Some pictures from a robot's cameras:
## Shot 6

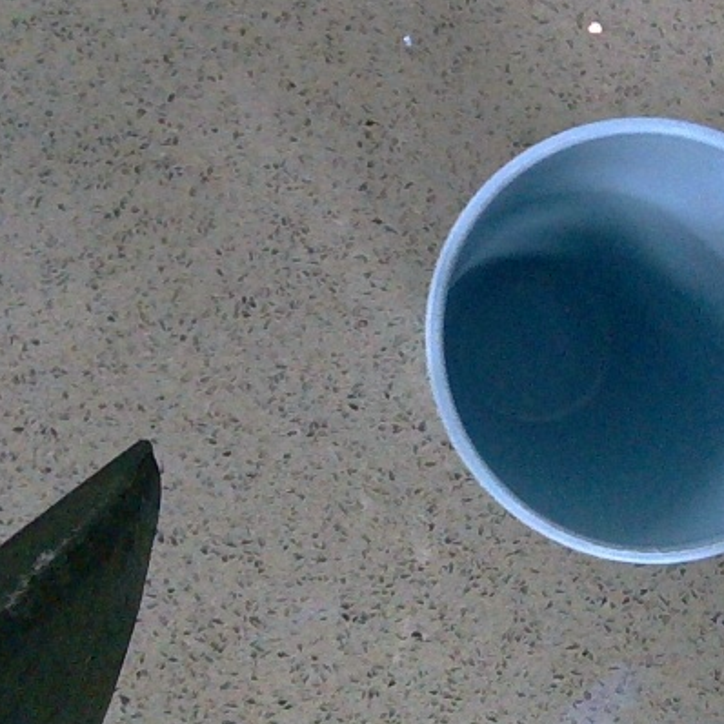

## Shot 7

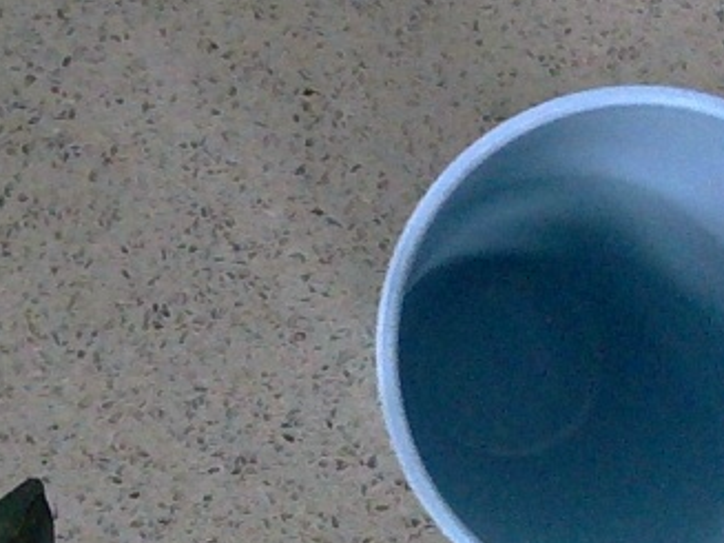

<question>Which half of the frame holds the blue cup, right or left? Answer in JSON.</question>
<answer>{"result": "right"}</answer>
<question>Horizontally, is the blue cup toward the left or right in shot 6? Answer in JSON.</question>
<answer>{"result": "right"}</answer>
